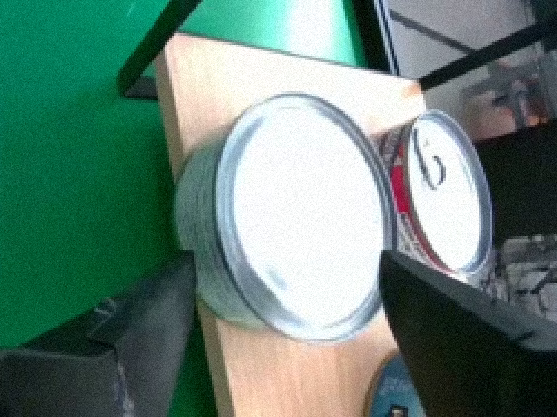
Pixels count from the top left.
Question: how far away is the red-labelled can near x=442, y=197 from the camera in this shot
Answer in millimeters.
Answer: 192 mm

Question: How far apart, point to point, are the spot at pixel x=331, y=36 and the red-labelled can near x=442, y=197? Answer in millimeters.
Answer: 166 mm

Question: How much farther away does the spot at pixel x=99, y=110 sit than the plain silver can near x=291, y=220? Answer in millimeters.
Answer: 41 mm

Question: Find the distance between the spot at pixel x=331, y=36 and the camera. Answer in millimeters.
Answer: 290 mm

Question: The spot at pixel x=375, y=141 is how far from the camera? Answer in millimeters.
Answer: 200 mm

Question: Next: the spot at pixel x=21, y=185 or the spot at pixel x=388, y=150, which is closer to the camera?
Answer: the spot at pixel x=21, y=185

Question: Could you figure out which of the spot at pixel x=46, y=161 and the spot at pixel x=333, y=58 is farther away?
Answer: the spot at pixel x=333, y=58

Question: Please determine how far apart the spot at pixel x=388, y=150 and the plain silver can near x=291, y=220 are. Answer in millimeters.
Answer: 86 mm

